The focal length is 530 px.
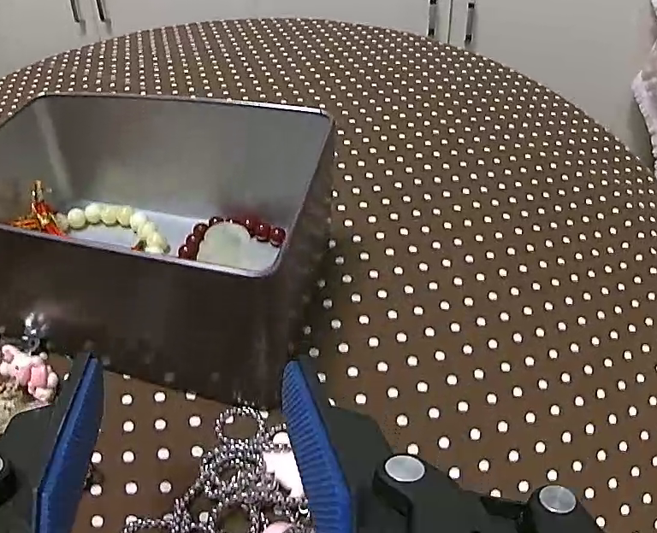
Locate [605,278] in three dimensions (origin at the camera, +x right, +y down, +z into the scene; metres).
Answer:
(0.136, 0.007, 0.232)

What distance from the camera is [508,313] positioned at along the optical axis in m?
0.217

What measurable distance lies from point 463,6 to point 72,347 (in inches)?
35.52

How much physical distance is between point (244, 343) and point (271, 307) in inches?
0.72

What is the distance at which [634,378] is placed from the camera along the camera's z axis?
19.2cm

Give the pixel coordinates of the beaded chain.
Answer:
(235, 501)

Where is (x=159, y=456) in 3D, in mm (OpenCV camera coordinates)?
(-54, 65, 163)

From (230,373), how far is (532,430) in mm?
111

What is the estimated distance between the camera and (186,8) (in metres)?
0.940

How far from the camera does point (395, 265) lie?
0.766 ft

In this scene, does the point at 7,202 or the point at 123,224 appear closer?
the point at 7,202

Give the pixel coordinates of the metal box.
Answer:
(141,271)

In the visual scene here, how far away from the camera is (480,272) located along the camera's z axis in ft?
0.763

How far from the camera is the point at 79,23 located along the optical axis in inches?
38.76

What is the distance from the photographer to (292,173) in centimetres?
21.8

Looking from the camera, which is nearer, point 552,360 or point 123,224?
point 552,360

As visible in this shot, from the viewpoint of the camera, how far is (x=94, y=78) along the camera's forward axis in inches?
14.50

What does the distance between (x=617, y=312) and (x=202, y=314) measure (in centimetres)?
18.5

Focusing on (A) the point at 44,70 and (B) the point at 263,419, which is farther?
(A) the point at 44,70
